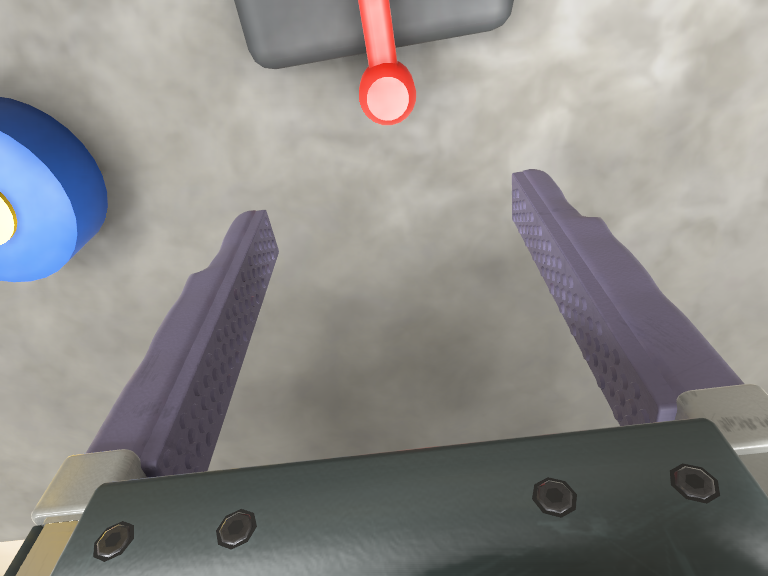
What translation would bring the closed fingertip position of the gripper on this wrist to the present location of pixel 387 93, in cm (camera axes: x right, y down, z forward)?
(0.0, -6.7, 6.6)

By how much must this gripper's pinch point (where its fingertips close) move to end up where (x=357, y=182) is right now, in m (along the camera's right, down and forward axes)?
(-0.019, -0.043, 0.153)

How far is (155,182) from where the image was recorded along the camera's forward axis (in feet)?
1.043

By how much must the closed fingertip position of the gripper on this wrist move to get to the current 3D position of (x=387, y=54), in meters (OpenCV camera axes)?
(0.000, -0.086, 0.068)

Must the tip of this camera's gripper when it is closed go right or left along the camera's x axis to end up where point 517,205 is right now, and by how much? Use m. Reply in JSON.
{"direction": "right", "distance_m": 0.040}

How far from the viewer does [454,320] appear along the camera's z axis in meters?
0.383

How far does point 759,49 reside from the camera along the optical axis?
0.914ft

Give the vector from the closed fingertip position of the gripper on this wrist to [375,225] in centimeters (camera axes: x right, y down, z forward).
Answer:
(-0.8, -1.8, 17.1)

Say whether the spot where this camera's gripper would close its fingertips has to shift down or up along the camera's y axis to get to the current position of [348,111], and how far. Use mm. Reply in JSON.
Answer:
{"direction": "up", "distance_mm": 81}

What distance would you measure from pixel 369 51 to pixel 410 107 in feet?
0.106

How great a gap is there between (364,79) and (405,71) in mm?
20

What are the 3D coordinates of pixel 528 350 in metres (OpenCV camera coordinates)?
(0.118, 0.051, 0.402)

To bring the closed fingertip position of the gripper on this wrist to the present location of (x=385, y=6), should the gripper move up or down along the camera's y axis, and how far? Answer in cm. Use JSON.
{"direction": "up", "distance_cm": 10.3}

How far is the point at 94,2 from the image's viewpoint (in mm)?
262

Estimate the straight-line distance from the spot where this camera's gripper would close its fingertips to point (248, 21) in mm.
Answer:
150

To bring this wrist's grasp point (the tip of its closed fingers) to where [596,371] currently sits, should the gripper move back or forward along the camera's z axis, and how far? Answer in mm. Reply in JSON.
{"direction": "back", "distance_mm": 64}

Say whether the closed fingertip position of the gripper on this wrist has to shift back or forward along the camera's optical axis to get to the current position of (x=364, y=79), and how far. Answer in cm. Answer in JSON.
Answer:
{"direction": "forward", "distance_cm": 6.7}

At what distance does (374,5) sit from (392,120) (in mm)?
50

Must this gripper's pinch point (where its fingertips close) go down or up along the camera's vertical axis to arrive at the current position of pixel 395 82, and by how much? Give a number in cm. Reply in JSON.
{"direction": "up", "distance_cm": 7.1}

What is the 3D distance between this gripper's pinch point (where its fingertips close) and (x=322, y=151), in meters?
0.159
